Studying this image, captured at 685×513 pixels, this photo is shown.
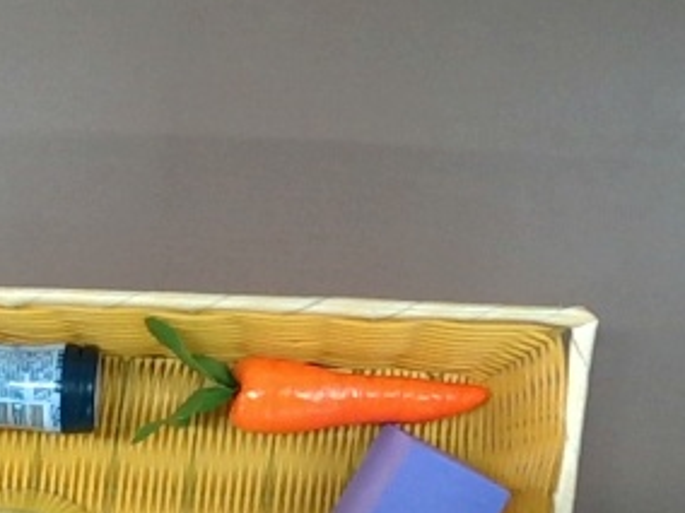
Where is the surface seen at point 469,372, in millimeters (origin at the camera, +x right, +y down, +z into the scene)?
(69, 65, 532)

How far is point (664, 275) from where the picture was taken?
1.824 ft

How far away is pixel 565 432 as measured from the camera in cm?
47.9

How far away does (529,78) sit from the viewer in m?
0.550

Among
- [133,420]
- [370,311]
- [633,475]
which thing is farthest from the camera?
[633,475]

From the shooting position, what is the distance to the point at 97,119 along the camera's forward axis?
0.515 metres

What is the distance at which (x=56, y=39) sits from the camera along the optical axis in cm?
51.4

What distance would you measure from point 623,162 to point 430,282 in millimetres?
125

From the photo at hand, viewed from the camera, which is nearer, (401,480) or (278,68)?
(401,480)

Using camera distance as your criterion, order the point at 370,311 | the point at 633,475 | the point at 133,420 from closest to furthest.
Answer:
the point at 370,311, the point at 133,420, the point at 633,475

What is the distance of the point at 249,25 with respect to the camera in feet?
1.737

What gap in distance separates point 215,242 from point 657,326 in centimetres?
25.2

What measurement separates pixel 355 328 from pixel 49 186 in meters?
0.187

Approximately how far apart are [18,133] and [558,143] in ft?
0.979

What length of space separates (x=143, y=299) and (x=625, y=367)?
277mm

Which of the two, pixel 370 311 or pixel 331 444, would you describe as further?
pixel 331 444

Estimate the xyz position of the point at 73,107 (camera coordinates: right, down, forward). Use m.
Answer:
(-0.149, -0.083, 0.514)

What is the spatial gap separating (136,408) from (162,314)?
0.080 meters

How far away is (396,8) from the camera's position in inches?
21.30

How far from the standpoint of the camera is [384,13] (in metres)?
0.540

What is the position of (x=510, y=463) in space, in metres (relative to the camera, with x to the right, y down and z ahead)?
(0.090, 0.113, 0.513)

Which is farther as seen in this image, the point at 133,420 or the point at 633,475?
the point at 633,475

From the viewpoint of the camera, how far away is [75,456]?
0.502 meters
